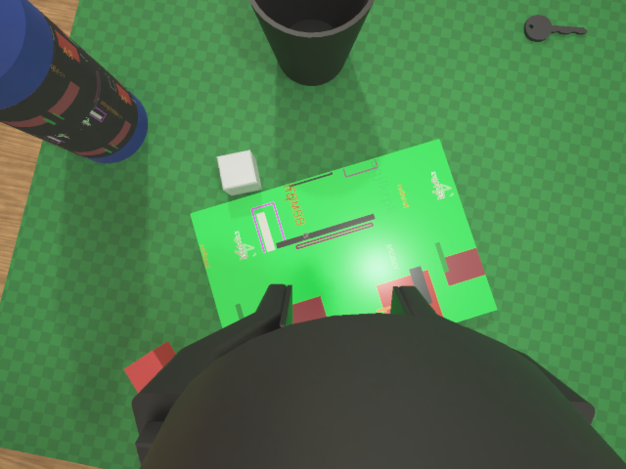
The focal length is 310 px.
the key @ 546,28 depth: 0.262 metres.
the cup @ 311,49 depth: 0.198 metres.
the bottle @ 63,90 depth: 0.174 metres.
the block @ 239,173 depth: 0.230 metres.
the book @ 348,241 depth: 0.244 metres.
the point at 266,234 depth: 0.244 metres.
